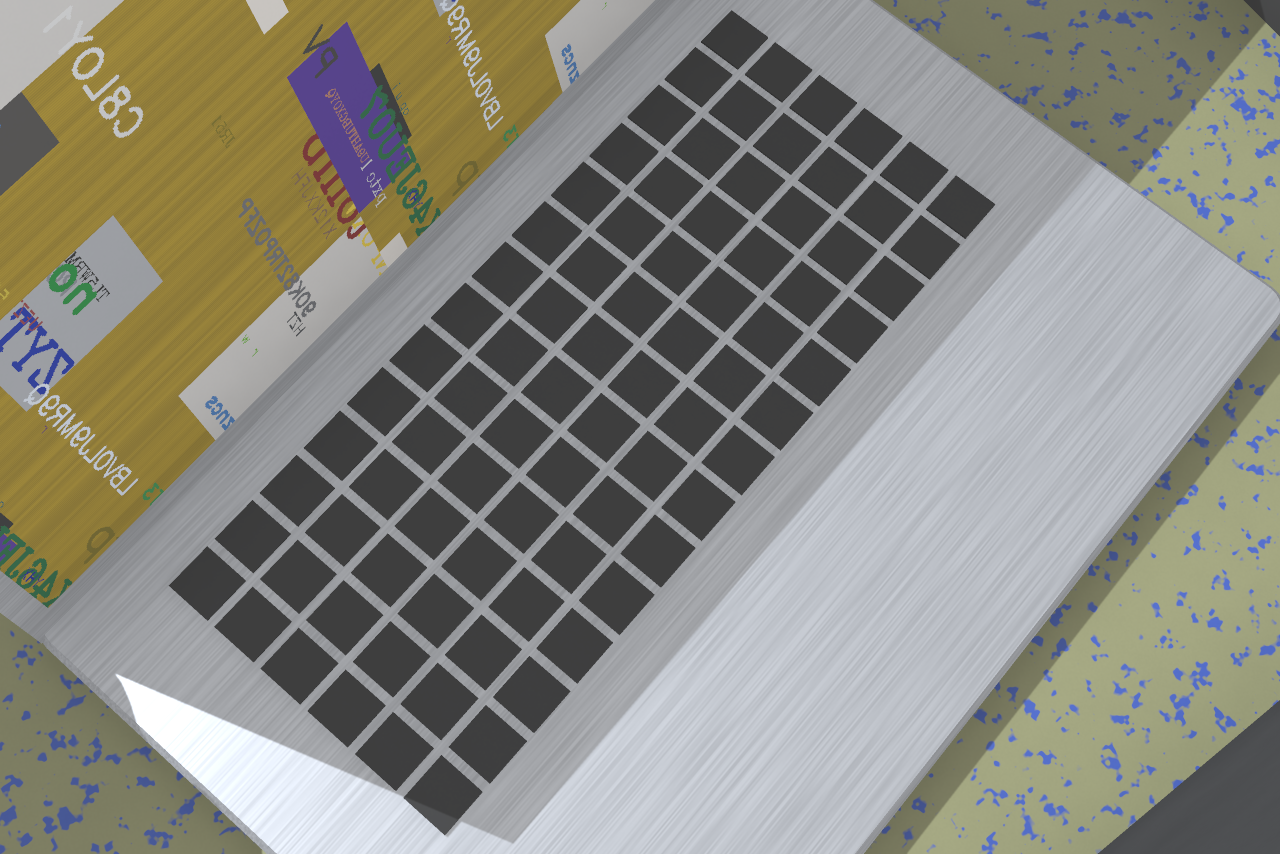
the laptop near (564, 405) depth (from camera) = 51.5 centimetres
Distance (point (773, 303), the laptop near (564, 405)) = 7.5 centimetres
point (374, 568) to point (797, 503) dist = 12.9 centimetres
